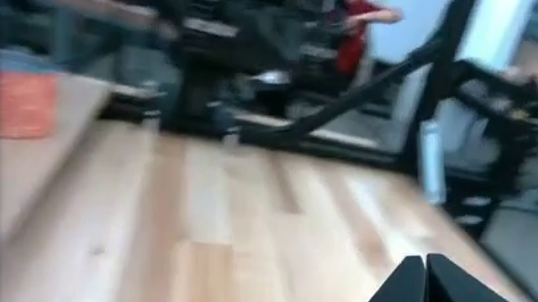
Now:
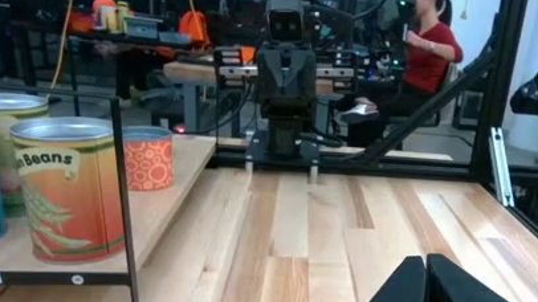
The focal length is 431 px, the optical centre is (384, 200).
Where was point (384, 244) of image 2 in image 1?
[316, 235]
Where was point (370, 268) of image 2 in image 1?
[303, 262]
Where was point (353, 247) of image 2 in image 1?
[281, 235]
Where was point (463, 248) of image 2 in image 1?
[398, 246]
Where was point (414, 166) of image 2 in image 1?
[339, 148]
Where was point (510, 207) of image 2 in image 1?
[440, 205]
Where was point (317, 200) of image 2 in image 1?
[235, 175]
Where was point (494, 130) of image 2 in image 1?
[425, 123]
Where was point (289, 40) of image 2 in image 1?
moved
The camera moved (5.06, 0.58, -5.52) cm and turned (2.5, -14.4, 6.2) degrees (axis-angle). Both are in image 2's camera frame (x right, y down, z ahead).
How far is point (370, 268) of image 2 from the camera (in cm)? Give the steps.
Same point in image 1: (303, 262)
Lens distortion: small
With the camera's turn undone = (303, 262) rotated by (-2.5, 14.4, -6.2) degrees = (420, 283)
Disparity in x = 420 - 370 = 50 px
Pixels from centre = 420 - 384 = 36 px
Depth = (focal length × move right - pixels from centre × move ahead) / disparity = (431 × 5.06 - 36 × (-5.52)) / 50 = (2180.86 - (-198.72)) / 50 = 2379.58 / 50 = 47.6 cm
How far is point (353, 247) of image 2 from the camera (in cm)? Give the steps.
Same point in image 1: (281, 235)
Lens distortion: small
With the camera's turn undone = (281, 235) rotated by (-2.5, 14.4, -6.2) degrees = (396, 258)
Disparity in x = 396 - 353 = 43 px
Pixels from centre = 396 - 384 = 12 px
Depth = (focal length × move right - pixels from centre × move ahead) / disparity = (431 × 5.06 - 12 × (-5.52)) / 43 = (2180.86 - (-66.24)) / 43 = 2247.1 / 43 = 52.3 cm
